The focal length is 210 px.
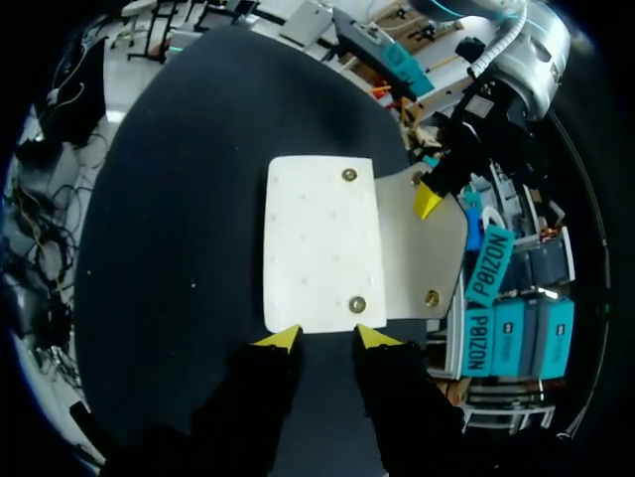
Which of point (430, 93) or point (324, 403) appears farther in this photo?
point (430, 93)

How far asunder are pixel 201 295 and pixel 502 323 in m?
1.066

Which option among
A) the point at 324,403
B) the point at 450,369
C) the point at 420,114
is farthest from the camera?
the point at 420,114

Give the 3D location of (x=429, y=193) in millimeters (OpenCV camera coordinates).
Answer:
(110, -59, 207)

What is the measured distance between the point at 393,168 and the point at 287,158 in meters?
0.394

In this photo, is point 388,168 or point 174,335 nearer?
point 174,335

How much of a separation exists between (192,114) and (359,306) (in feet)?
1.103

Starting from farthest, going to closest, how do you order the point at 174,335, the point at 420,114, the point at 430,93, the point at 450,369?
the point at 420,114 > the point at 430,93 > the point at 450,369 > the point at 174,335

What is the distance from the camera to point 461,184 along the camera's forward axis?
195mm

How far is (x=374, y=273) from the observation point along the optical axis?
0.216 meters

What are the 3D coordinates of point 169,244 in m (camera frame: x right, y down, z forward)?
(-0.172, -0.003, 0.180)

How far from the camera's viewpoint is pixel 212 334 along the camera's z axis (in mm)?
193

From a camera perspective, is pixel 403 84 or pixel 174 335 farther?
pixel 403 84

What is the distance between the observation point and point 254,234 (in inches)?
9.91

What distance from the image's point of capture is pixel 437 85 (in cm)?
221.3

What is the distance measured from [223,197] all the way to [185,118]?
0.463ft

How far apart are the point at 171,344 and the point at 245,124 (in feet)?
1.023

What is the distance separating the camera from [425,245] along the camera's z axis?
0.222m

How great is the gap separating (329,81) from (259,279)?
530mm

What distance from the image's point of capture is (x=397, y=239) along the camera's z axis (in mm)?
249

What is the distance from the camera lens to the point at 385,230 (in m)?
0.259

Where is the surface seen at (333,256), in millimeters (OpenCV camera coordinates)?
(5, 10, 215)

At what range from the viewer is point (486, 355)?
0.677m
